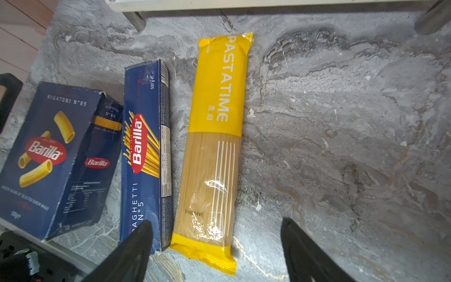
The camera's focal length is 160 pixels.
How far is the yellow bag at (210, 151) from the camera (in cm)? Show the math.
True span ≈ 29.6 cm
Endpoints: (202, 261), (219, 36)
Apparent span = √((219 − 202)² + (261 − 36)²) = 226 px
Distance = focal length × true span / apparent span = 160 × 29.6 / 226 = 21.0 cm
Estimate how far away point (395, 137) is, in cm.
18.7
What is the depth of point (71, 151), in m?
0.222
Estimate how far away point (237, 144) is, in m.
0.215
